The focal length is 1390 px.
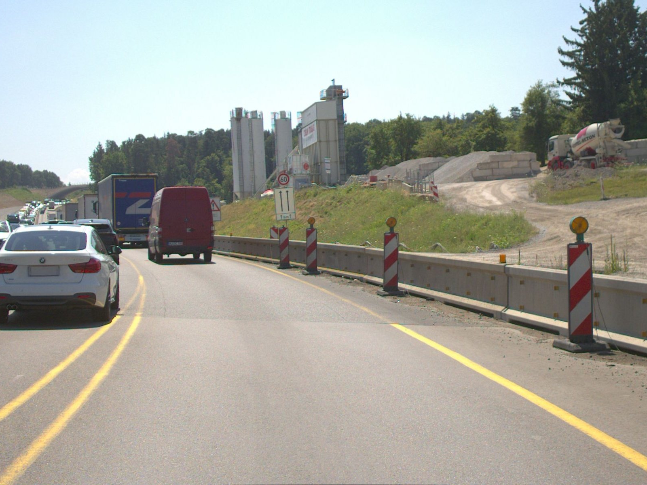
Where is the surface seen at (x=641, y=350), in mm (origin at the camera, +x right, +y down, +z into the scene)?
(3452, 1164, 15018)

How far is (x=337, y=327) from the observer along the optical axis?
19.4m

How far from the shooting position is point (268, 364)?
1467 cm

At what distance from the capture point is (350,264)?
115ft

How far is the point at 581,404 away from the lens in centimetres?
1116

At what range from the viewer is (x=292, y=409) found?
36.8 ft

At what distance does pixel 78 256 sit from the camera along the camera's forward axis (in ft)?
64.3

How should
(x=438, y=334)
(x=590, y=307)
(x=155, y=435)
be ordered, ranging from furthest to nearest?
(x=438, y=334) → (x=590, y=307) → (x=155, y=435)

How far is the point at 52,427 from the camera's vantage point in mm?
10391

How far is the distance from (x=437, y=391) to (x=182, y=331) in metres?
7.69

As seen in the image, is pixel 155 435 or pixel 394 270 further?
pixel 394 270

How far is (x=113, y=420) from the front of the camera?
35.4ft

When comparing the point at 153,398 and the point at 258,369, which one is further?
the point at 258,369

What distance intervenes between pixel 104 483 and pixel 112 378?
5432 mm

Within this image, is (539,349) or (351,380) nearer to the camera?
(351,380)

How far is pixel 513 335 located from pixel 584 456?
8.98 m

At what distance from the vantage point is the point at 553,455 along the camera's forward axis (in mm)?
8924

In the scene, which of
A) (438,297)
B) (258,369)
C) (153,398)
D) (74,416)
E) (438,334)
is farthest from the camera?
(438,297)

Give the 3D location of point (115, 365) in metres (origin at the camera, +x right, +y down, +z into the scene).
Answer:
(-2.23, 1.31, 14.89)

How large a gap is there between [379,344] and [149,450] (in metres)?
7.68

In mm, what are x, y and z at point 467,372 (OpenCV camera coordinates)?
(1426, 1279, 13725)

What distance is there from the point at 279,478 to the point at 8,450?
2.20 metres

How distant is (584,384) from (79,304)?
9.14 meters
